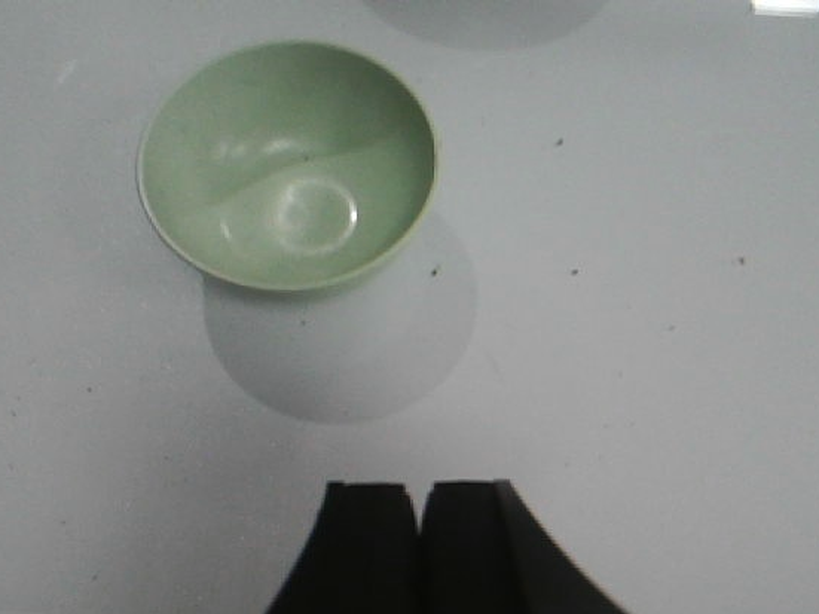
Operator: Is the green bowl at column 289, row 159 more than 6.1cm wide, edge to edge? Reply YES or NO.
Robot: YES
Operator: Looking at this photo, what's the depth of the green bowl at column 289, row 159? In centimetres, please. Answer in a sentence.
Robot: The green bowl at column 289, row 159 sits about 40.0cm away.
